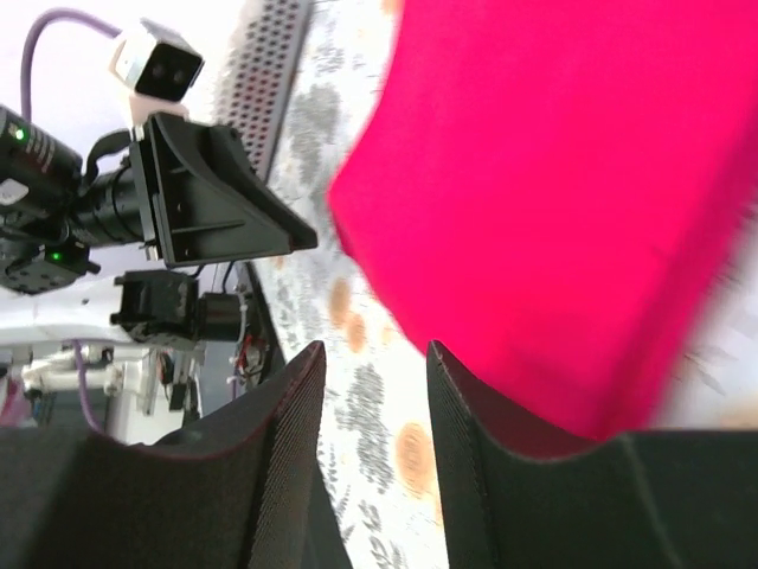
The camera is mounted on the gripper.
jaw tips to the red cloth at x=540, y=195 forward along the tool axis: 2.3 inches
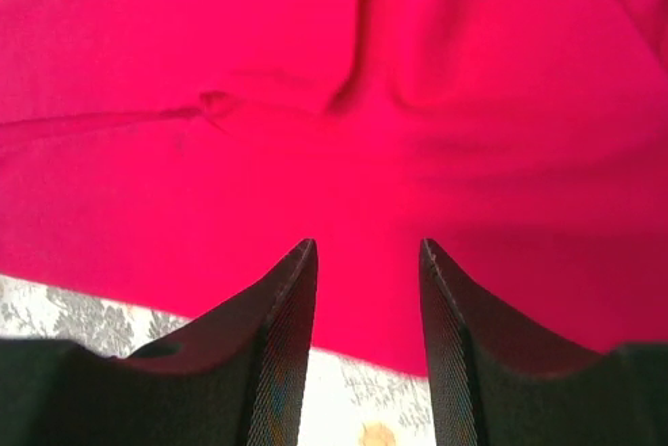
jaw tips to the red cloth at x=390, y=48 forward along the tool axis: 4.0 inches
